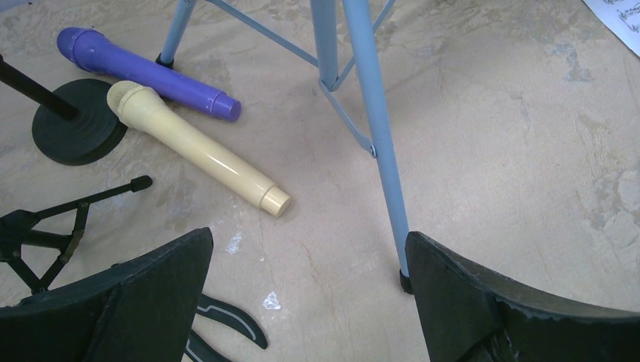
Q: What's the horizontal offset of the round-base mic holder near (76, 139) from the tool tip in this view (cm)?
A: left 27.4 centimeters
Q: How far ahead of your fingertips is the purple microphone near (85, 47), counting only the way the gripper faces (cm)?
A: 28.5 centimeters
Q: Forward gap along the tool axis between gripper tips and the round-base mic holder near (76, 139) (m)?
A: 0.199 meters
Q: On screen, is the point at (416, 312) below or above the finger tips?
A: below
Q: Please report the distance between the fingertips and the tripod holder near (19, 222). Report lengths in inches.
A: 10.8 inches
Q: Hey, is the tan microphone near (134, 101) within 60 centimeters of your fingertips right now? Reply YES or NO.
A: YES
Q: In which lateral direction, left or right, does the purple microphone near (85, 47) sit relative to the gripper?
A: left
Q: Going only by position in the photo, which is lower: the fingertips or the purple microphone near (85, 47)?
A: the fingertips
